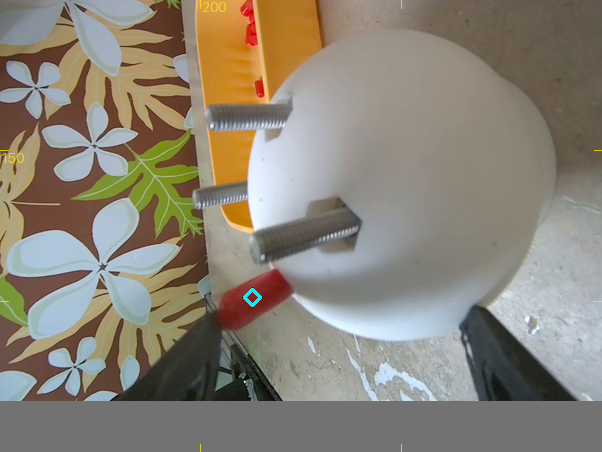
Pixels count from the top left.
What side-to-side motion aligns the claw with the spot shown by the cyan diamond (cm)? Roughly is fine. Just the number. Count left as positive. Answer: 3
